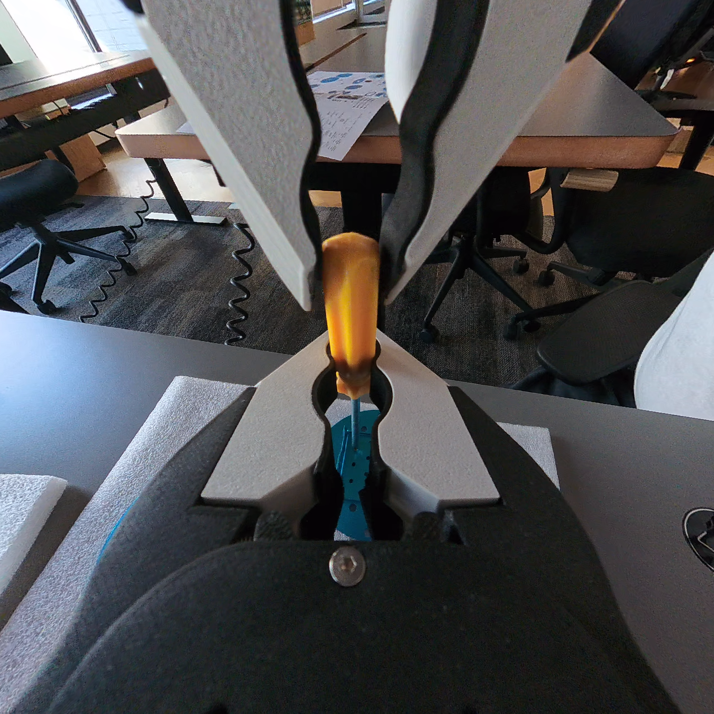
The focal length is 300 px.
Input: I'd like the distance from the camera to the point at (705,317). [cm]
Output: 25.2 centimetres.
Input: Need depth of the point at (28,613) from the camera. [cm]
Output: 15.7 centimetres.
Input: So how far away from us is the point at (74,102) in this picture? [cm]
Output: 107.1 centimetres.
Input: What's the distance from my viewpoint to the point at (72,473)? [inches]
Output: 8.1 inches.
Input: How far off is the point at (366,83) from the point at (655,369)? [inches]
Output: 25.4 inches.
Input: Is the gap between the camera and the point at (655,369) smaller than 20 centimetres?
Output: Nope.
